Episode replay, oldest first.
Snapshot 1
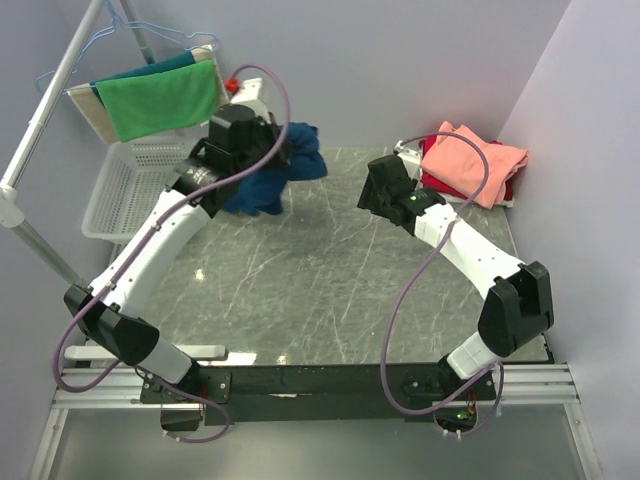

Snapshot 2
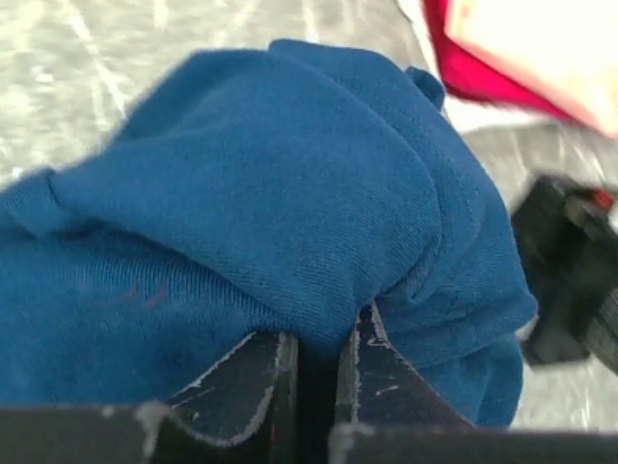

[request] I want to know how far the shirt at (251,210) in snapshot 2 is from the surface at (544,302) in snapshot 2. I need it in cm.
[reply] It comes to 21.3 cm.
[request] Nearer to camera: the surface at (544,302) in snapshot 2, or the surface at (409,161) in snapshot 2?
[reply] Looks like the surface at (409,161) in snapshot 2.
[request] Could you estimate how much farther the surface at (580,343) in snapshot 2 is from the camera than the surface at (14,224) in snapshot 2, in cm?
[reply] Estimated 16.2 cm.
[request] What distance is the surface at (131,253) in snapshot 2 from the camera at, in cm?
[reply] Roughly 12.3 cm.
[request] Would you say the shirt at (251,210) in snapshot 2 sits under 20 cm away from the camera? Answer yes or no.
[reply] yes
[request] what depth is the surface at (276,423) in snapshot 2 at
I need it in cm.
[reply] 7.2 cm.
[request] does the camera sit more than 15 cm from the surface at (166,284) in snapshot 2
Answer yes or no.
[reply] no
